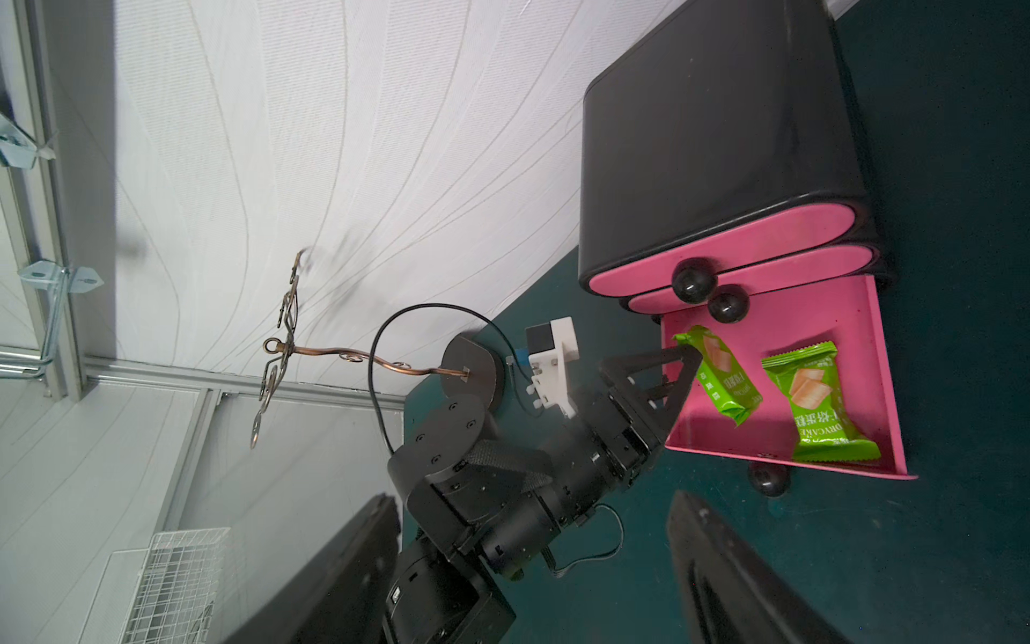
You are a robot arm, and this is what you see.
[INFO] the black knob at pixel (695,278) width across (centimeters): 2.8
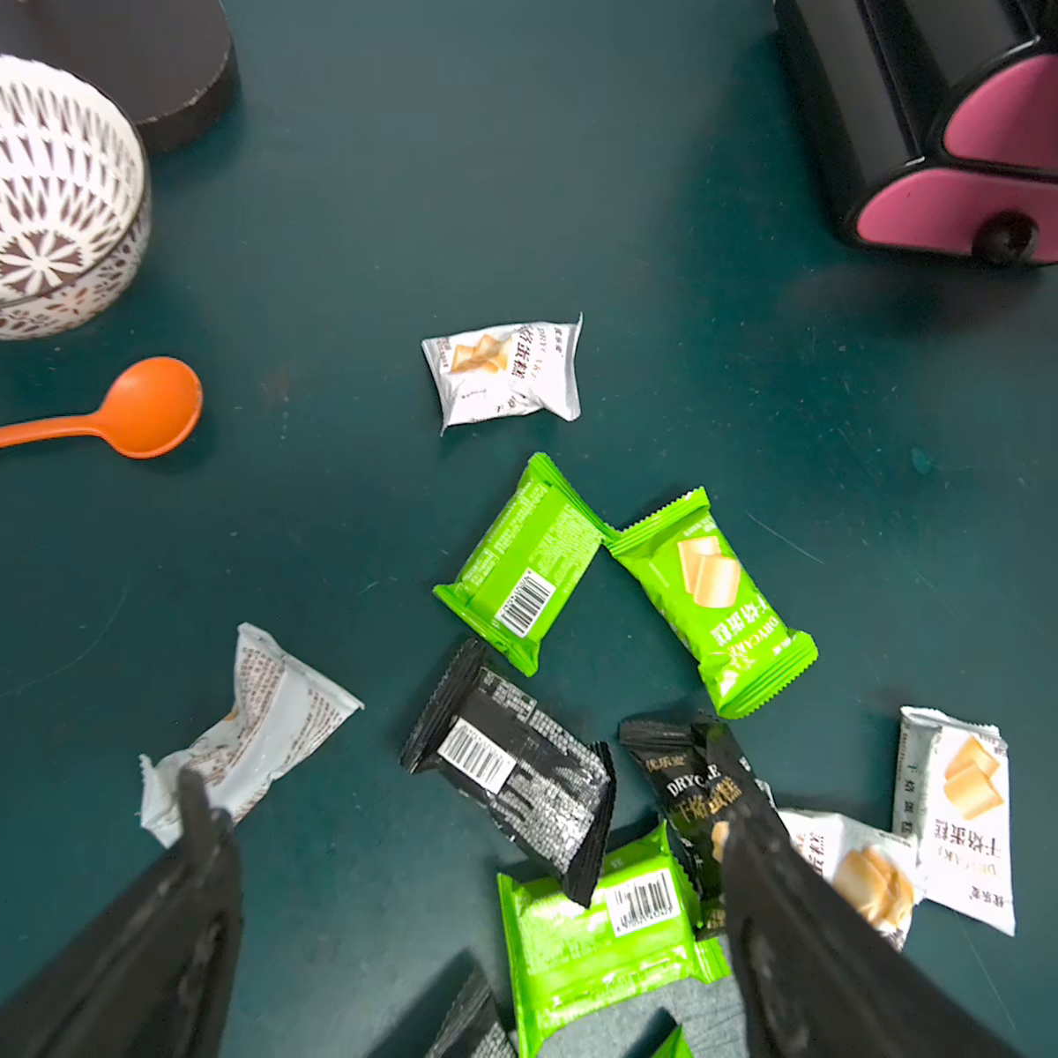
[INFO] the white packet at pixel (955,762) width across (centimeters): 4.9
